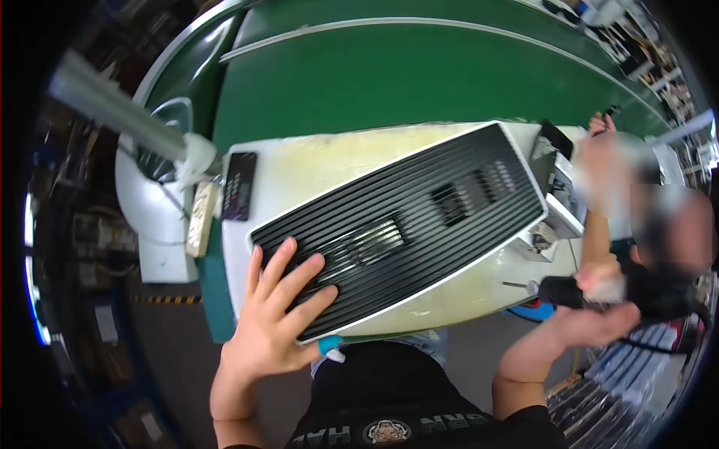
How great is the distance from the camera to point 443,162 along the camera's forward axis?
0.792 ft

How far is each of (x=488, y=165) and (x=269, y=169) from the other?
0.410 m

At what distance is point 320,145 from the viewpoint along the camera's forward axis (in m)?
0.449

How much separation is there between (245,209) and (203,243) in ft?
0.447

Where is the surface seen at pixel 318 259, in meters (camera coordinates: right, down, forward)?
(-0.055, 0.038, 0.215)

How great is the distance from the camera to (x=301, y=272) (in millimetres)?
205

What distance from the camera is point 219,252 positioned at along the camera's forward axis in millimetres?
428

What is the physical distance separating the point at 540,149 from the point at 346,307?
565 mm

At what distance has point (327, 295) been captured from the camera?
0.207 meters

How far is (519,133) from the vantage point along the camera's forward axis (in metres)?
0.434

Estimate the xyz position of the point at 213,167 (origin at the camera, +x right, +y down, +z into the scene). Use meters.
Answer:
(-0.379, -0.124, 0.431)

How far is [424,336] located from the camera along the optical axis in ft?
1.596

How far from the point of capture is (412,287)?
0.228m

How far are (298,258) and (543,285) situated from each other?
27.5 centimetres

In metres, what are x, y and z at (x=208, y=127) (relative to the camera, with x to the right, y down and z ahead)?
(-0.458, -0.253, 0.468)

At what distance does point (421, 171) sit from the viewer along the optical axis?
0.782 feet
